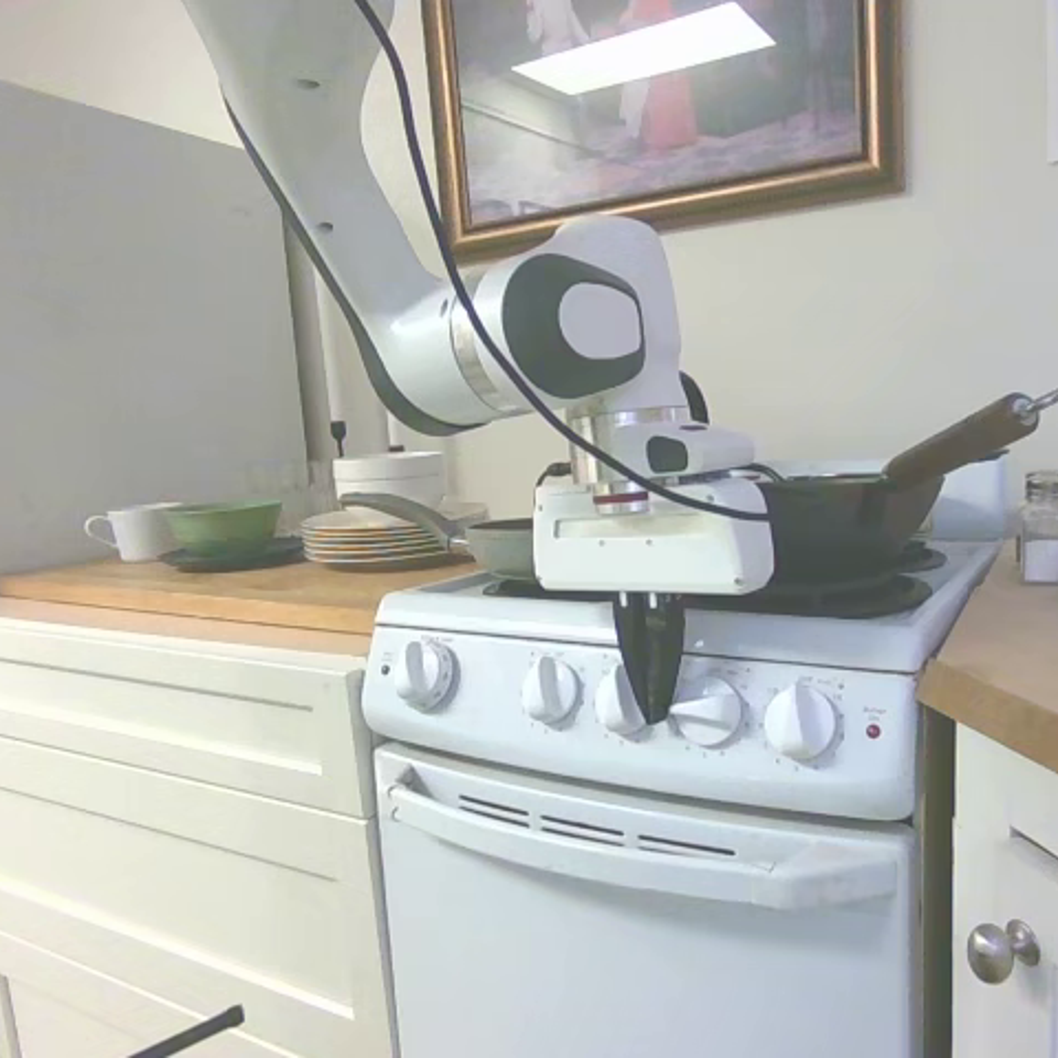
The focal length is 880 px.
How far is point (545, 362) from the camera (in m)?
0.497
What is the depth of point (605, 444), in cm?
57.9
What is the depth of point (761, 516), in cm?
56.8
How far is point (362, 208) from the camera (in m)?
0.533
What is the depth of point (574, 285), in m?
0.502
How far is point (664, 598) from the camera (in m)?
0.604
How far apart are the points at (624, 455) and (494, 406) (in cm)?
9.0
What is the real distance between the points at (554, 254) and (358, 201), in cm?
12.7
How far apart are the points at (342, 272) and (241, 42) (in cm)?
13.8
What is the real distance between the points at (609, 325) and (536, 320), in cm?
5.1
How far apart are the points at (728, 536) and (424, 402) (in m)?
0.211
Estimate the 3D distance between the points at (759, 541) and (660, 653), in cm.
11.3
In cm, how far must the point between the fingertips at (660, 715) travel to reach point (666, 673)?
3.6
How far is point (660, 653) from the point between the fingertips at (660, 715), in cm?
5.3
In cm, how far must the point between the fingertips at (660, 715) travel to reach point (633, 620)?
7.3
